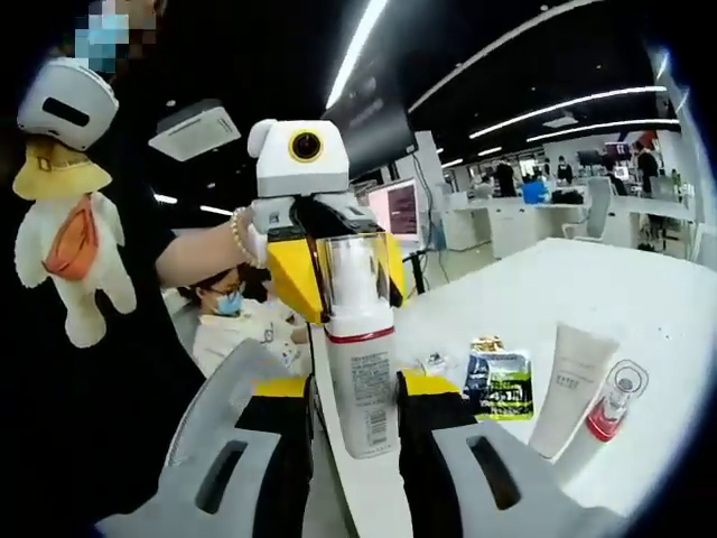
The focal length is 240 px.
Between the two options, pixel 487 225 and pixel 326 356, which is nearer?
pixel 326 356

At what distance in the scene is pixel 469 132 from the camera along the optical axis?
4.450m

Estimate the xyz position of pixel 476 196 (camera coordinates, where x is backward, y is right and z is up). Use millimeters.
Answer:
(-4232, 2483, 1495)

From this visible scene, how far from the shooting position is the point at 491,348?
0.386 metres

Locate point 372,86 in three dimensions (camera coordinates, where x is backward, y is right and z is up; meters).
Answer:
(-0.594, 0.056, 0.587)

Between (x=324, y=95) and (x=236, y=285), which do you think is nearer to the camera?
(x=236, y=285)

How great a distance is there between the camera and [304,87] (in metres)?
2.145

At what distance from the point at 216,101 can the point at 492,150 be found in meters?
5.743

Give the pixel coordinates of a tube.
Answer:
[569,387]

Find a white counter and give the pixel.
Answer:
(627, 293)

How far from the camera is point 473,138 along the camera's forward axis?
458.3cm

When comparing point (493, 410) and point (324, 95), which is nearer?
point (493, 410)

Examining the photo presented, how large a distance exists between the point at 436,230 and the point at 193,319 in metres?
3.988

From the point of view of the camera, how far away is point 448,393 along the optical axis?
82 millimetres

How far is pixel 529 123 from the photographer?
3713mm

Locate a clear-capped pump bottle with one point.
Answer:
(359, 353)

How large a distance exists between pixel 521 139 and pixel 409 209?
19.707 feet

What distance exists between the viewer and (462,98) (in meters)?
2.988

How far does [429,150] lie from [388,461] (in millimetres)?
5158

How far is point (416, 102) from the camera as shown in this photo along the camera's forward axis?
10.235 feet
